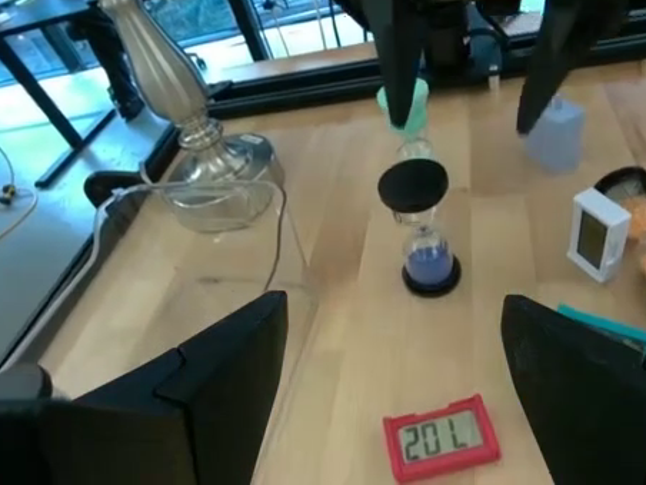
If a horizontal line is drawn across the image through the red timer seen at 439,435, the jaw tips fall above it.
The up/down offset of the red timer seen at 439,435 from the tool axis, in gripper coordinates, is 5.9 inches down.
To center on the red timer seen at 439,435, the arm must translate right.
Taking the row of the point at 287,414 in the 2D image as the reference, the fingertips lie above it.
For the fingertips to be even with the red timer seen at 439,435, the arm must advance 4.7 inches.
